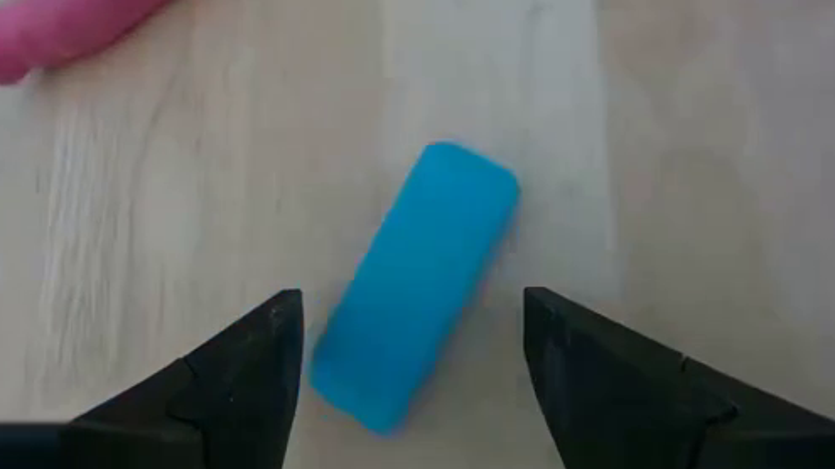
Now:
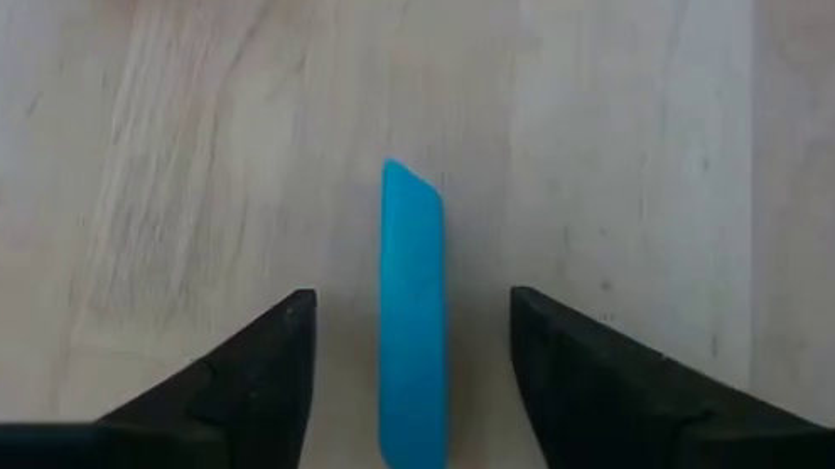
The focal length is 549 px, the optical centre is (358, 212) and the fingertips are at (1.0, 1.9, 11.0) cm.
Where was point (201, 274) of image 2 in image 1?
[132, 347]
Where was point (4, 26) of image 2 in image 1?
out of view
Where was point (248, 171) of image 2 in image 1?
[163, 246]
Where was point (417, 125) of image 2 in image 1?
[305, 179]
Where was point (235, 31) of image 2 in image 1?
[140, 120]
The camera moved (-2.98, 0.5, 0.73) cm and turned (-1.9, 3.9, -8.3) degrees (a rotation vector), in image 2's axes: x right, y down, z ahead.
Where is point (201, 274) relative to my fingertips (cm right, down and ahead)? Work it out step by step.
In image 1: (132, 347)
Lens distortion: small
With the camera's turn undone = (132, 347) rotated by (1.9, -3.9, 8.3) degrees = (72, 294)
Disparity in x = 72 − 201 = -129 px
Pixels from centre = 72 − 358 = -286 px
Depth = (focal length × move right − pixels from centre × move ahead) / disparity = (549 × (-2.98) − (-286) × 0.73) / (-129) = (-1636.02 − (-208.78)) / (-129) = -1427.24 / (-129) = 11.1 cm
Right of the camera = (x − centre x) × depth / focal length = (201 − 358) × 11.1 / 549 = -3.2 cm
Down from the camera = (y − centre y) × depth / focal length = (274 − 212) × 11.1 / 549 = 1.3 cm
From the fingertips = (right, down, depth) − fingertips = (-3.2, 1.3, 11.1) − (1.0, 1.9, 11.0) = (-4.2, -0.6, 0.1) cm
Between the fingers? maybe
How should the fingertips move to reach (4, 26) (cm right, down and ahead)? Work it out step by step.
In image 1: out of view, so can't triangulate
Estimated depth ≈ 12.8 cm
Right of the camera ≈ -8.4 cm
Down from the camera ≈ -4.4 cm
From the fingertips = (right, down, depth) − fingertips = (-8.4, -4.4, 12.8) − (1.0, 1.9, 11.0) = (-9.4, -6.3, 1.8) cm
Between the fingers? no
